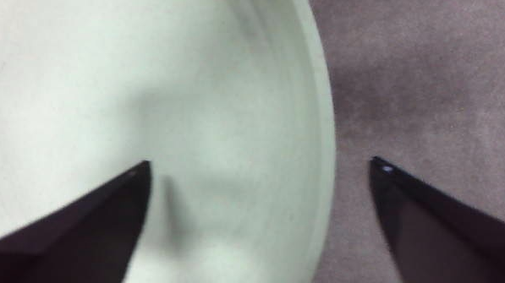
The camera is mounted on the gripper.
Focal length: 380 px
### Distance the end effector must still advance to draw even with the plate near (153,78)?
Approx. 2.2 cm.

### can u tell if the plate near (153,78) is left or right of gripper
Should be left.

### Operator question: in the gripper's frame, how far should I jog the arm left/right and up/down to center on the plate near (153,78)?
You'd move 4.0 cm left and 2.7 cm up.

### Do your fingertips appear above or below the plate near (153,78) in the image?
The fingertips appear below the plate near (153,78) in the image.

